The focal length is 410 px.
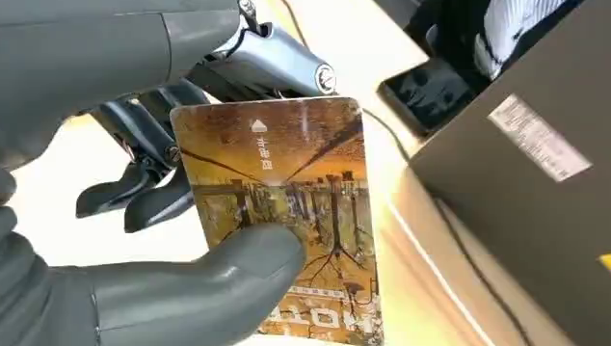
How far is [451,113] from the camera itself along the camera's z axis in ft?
1.526

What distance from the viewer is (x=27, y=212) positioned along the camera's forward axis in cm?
23.6

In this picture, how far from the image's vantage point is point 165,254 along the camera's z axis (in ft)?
0.858

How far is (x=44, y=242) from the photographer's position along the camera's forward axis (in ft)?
0.760

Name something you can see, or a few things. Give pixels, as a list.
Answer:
- card (292, 209)
